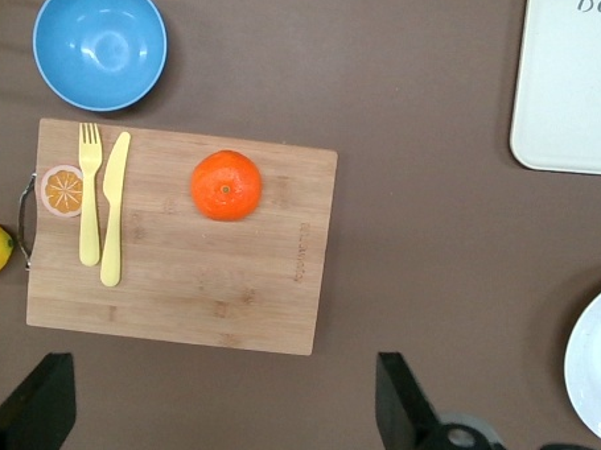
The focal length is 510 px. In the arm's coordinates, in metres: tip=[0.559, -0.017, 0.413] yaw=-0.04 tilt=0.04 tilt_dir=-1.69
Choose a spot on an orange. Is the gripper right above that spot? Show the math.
Orange: at (226, 178)
Where the gripper would land: (250, 187)
Gap right in the picture ≈ -0.023 m
Gap up in the picture ≈ 0.010 m
Picture right, in the arm's axes = (cos(yaw), sin(yaw)) = (cos(-0.04), sin(-0.04)) = (0.999, -0.040)
Picture up, in the arm's axes = (-sin(yaw), cos(yaw)) = (0.040, 0.999)
Move = gap right × picture right + gap up × picture up = -0.023 × (0.999, -0.040) + 0.010 × (0.040, 0.999) = (-0.023, 0.011) m
New position = tip + move = (0.559, -0.017) + (-0.023, 0.011) = (0.536, -0.006) m
Distance to move = √((-0.023)² + 0.011²) = 0.025 m
Lined up (within 0.02 m)? 0.025 ≥ 0.02, so no
